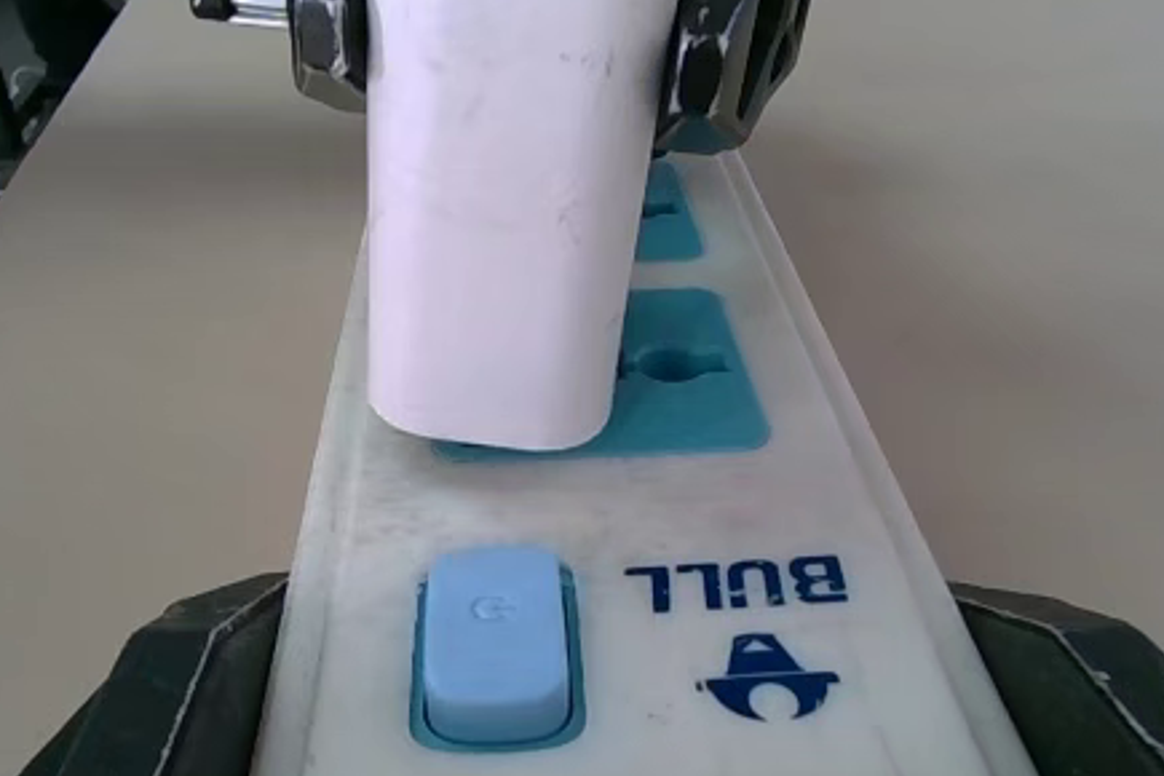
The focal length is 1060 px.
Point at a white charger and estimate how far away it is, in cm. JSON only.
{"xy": [496, 164], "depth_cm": 7.9}
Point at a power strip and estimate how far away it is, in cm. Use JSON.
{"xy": [753, 672], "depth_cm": 7.7}
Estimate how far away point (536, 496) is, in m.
0.093
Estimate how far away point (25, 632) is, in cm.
13.5
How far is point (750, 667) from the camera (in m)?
0.078
